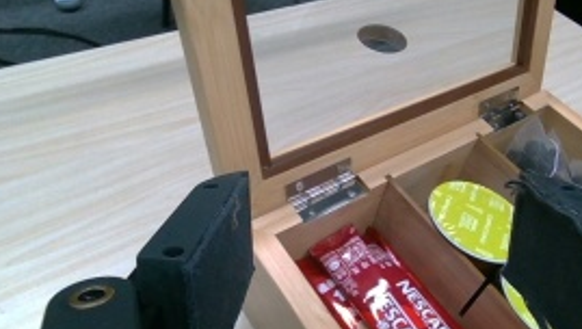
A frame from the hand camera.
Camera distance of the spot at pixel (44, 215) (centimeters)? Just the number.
29.5
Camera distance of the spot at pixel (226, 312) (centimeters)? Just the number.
8.6
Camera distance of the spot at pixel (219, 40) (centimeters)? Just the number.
17.7
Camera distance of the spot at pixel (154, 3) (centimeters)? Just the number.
164.4
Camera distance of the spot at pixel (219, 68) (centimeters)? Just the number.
18.1
